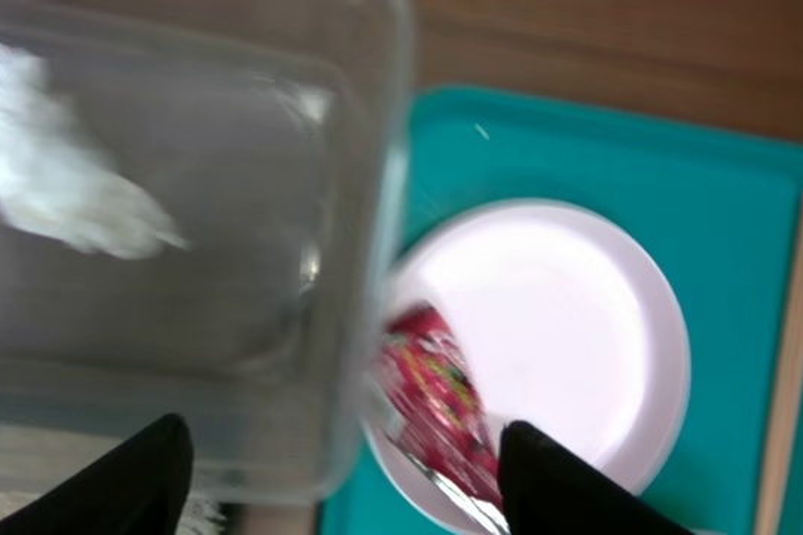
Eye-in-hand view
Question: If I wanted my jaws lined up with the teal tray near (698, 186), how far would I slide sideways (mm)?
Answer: About 215 mm to the right.

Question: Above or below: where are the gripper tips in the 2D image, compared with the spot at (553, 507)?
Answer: In the 2D image, the gripper tips are above the spot at (553, 507).

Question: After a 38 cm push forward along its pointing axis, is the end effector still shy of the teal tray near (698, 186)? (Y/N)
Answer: N

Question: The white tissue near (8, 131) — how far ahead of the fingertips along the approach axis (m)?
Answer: Something like 0.152 m.

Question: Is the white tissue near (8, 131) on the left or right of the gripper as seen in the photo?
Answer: Easy: left.

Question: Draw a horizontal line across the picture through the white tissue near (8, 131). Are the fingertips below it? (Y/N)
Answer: Y.

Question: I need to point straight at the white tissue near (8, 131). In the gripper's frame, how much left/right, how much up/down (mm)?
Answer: It's 155 mm to the left and 33 mm up.

